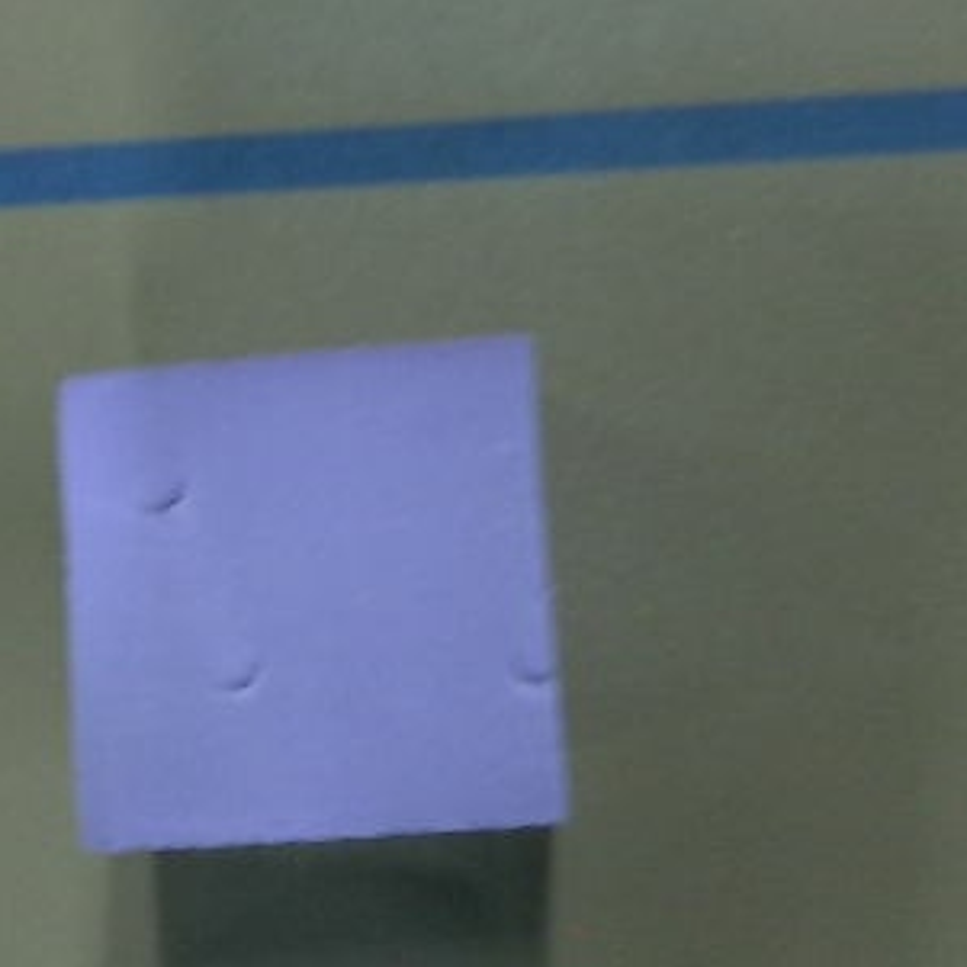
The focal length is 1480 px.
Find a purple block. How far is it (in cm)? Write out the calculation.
Pixel: (303, 534)
Edge pixels: (294, 356), (324, 837)
Size in pixels = sqrt((324 - 294)^2 + (837 - 356)^2) = 482 px
Real size ≈ 6.0 cm
Distance from the camera = focal length * real size / size in pixels = 1480 * 6.0 / 482 = 18.4 cm
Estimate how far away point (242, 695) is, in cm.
18.4
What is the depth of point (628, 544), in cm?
23.9
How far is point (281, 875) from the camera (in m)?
0.24
